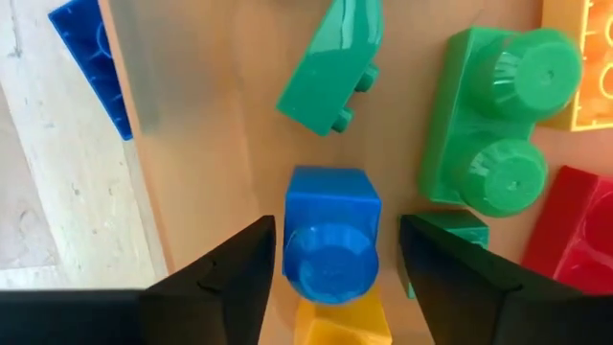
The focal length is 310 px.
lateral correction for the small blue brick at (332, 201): 3 mm left
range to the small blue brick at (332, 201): 91 mm
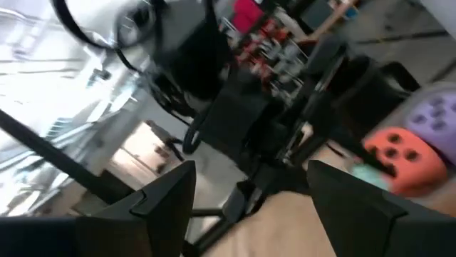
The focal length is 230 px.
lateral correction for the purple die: 268 mm right
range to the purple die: 313 mm
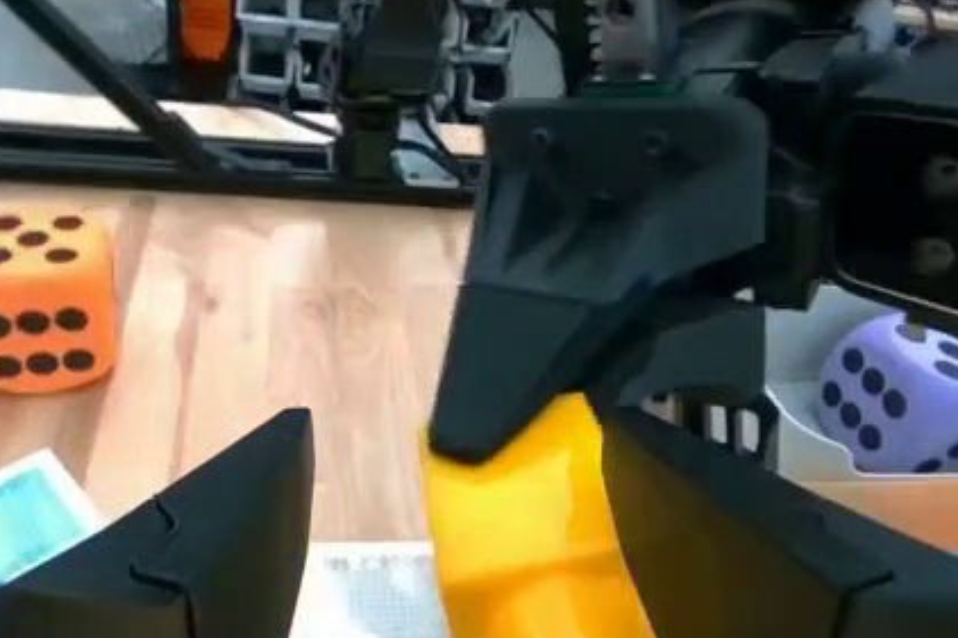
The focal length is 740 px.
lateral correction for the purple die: 294 mm right
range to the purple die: 406 mm
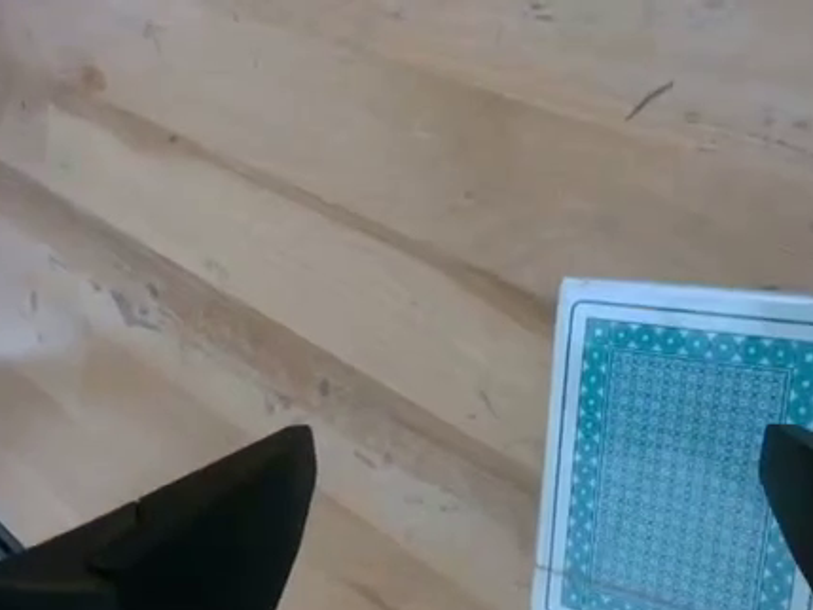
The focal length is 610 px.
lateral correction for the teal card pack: 34 mm right
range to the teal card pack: 139 mm
